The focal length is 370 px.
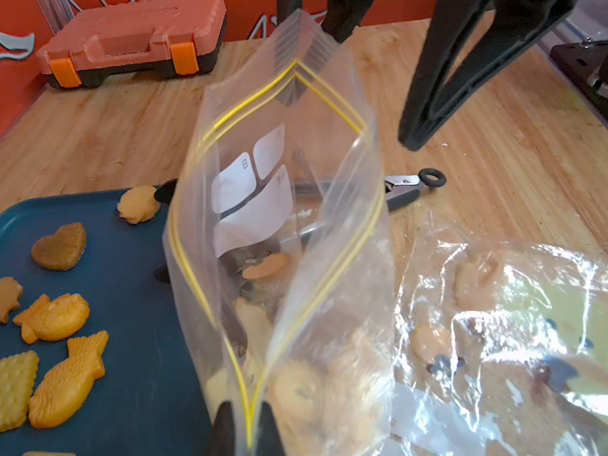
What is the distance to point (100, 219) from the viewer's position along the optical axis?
340 mm

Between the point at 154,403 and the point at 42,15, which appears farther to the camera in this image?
the point at 42,15

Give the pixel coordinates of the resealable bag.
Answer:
(287,237)

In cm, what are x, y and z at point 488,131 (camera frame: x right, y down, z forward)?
(18.3, -9.3, 40.2)

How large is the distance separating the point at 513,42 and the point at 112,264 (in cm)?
30.7

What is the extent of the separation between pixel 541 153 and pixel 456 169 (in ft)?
0.259

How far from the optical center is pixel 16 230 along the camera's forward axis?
339 mm

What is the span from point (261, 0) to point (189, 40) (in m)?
0.215

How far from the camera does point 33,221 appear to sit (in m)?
0.345

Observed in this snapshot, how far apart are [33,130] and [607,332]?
0.630m

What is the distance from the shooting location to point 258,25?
67.2cm

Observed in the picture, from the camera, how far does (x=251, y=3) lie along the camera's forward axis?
0.644 meters

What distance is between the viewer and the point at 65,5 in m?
0.611

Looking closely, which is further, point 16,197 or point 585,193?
point 16,197

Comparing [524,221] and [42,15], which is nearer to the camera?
[524,221]

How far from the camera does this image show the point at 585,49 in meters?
0.477

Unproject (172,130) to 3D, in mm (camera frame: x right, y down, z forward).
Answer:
(-168, -116, 441)

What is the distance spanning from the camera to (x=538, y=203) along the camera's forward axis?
336mm
